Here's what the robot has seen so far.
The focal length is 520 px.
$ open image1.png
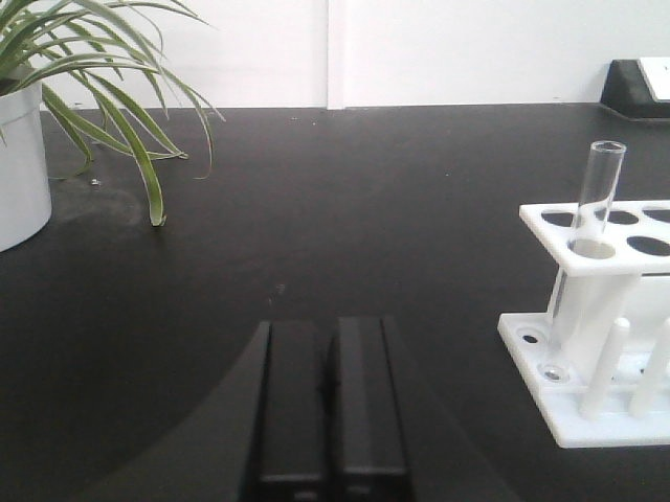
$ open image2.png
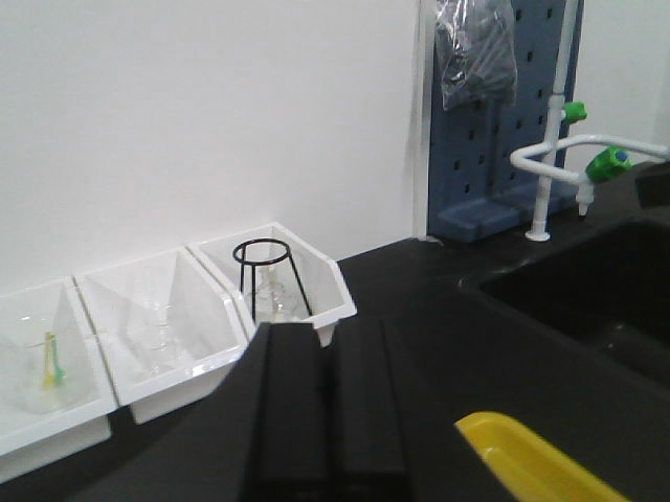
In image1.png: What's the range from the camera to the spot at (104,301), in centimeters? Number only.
39.3
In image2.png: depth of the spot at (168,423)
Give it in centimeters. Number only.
61.3
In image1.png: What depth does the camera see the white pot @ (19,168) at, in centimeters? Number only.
43.9
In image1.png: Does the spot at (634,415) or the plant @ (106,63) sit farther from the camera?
plant @ (106,63)
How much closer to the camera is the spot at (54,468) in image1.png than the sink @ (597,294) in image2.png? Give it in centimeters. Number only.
82.1
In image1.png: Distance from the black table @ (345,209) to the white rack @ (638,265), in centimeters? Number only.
29.2
